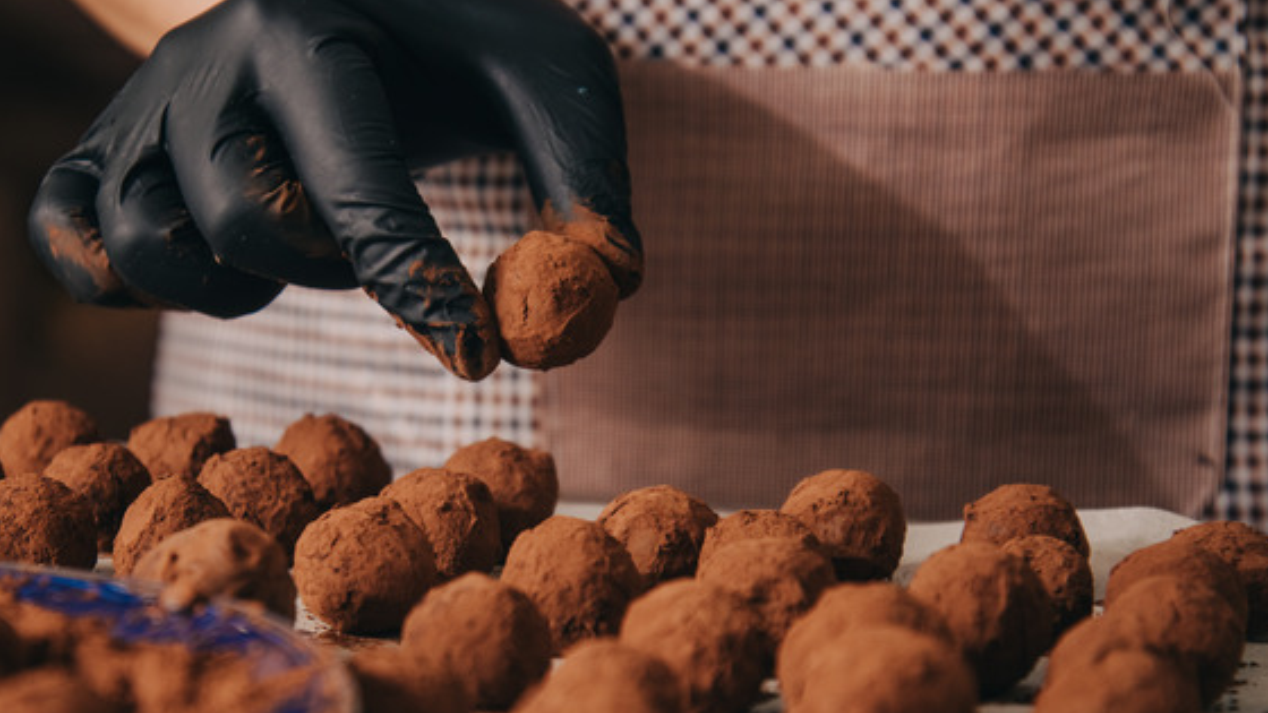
### Report the longest visible dimension of the truffle on plate at (x=220, y=567).
[a] 23.3 cm [b] 3.0 cm [c] 11.8 cm [d] 5.9 cm
b

